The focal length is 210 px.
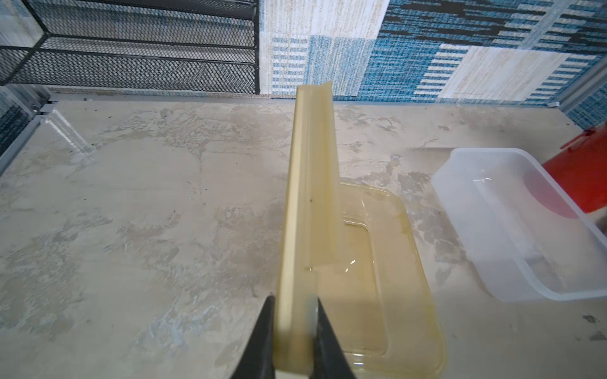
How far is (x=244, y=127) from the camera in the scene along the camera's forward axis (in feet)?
1.261

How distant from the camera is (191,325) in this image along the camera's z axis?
0.219 metres

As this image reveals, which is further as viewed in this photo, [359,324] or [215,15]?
[215,15]

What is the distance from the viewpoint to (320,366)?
6.0 cm

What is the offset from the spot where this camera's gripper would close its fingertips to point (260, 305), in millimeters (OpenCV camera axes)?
(-37, 75, 140)

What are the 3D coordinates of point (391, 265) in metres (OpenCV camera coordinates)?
(0.124, 0.097, 0.270)

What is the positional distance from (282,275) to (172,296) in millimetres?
217

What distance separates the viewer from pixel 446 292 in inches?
10.30

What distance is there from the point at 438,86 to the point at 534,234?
0.330 metres

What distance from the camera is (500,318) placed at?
0.828 ft

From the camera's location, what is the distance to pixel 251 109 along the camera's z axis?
1.355 feet

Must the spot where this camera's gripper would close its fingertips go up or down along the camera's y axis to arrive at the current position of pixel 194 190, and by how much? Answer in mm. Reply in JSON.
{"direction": "up", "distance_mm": 42}

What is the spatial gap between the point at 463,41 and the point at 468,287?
1.417 ft

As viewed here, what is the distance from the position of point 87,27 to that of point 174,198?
0.295 m

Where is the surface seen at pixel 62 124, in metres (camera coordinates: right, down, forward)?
(-0.379, -0.092, 0.348)

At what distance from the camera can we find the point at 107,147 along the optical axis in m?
0.331

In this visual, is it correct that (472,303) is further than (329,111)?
Yes

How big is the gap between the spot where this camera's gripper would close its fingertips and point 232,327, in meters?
0.167

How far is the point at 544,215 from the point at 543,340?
0.641 ft

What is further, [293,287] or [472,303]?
[472,303]

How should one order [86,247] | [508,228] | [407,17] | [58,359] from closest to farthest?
[58,359] < [86,247] < [508,228] < [407,17]

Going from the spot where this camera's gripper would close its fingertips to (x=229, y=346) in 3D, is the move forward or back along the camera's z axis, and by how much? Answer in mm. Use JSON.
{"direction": "forward", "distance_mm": 117}

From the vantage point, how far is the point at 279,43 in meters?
0.387

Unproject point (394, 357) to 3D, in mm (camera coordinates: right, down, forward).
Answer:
(104, 167, 218)

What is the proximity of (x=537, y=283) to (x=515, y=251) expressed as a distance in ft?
0.103

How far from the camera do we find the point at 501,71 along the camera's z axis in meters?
0.476

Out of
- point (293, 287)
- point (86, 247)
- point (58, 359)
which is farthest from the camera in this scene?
point (86, 247)
